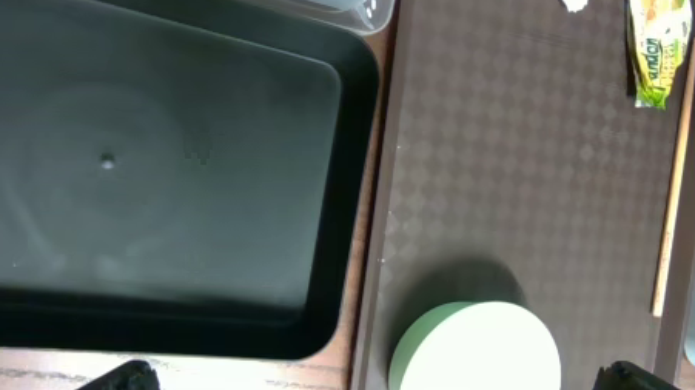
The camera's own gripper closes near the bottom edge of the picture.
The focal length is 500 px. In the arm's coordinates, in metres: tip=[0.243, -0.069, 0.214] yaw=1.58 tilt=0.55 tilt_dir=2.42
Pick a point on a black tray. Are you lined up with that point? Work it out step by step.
Black tray: at (128, 117)
Where the gripper would land: (234, 247)
Offset right in the picture ~ -0.056 m
Offset up in the picture ~ 0.074 m
Picture right, in the arm's axes = (cos(yaw), sin(yaw)) = (cos(1.58), sin(1.58)) = (-0.009, 1.000)
Picture up, in the arm's axes = (-sin(yaw), cos(yaw)) = (-1.000, -0.009)
Move = offset right * picture right + offset up * picture up = -0.056 * (-0.009, 1.000) + 0.074 * (-1.000, -0.009) = (-0.073, -0.057) m
Goal = tip + move = (0.243, -0.069) + (-0.073, -0.057) = (0.170, -0.126) m
Length of the move = sqrt((-0.073)**2 + (-0.057)**2) = 0.093 m
Lined up (within 0.02 m)? 0.093 >= 0.02, so no
